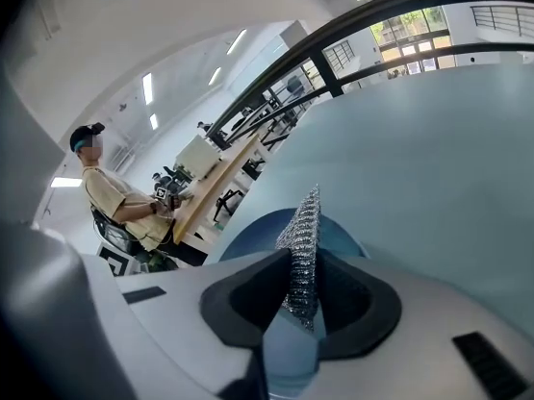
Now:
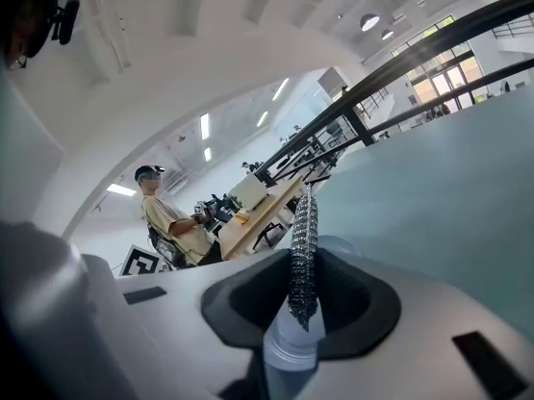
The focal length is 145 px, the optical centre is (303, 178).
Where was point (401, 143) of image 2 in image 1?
[380, 93]
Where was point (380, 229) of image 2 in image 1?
[370, 196]
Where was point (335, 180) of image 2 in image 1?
[296, 136]
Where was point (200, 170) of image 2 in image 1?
[148, 141]
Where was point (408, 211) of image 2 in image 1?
[407, 170]
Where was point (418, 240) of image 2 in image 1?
[432, 215]
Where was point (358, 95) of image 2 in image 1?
[329, 36]
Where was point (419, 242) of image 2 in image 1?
[434, 218]
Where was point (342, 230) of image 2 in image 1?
hidden
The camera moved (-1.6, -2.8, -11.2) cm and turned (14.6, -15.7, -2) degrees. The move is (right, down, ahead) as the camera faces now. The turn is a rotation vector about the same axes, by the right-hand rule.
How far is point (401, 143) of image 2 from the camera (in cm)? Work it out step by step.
In image 1: (380, 93)
Lens distortion: too large to triangulate
Estimated depth ≈ 45.2 cm
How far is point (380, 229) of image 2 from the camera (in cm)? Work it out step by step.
In image 1: (370, 196)
Lens distortion: too large to triangulate
Estimated depth ≈ 25.1 cm
